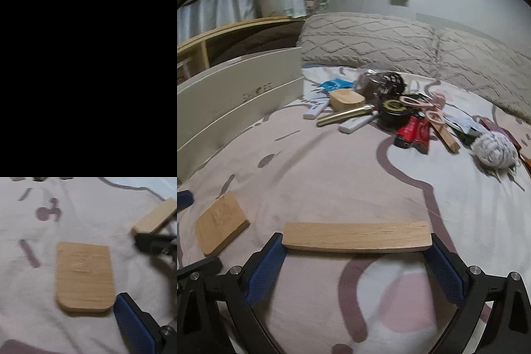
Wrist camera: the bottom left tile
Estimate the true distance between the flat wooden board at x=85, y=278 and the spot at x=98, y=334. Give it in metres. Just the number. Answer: 0.040
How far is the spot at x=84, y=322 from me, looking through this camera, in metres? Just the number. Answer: 0.108
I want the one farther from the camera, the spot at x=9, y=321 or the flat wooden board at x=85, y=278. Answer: flat wooden board at x=85, y=278
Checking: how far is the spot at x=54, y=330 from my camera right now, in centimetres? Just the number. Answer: 10.0
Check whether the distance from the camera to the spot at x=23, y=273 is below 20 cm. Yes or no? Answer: yes
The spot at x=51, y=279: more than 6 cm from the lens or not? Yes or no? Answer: yes
